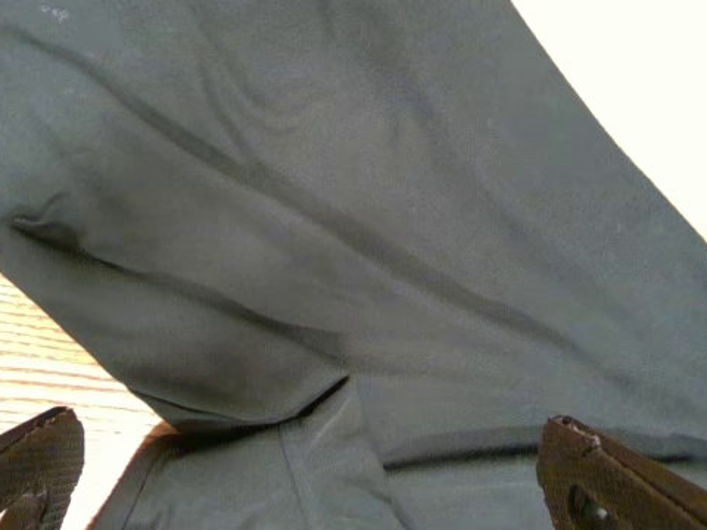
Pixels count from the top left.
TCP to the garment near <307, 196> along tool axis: 16.8 cm
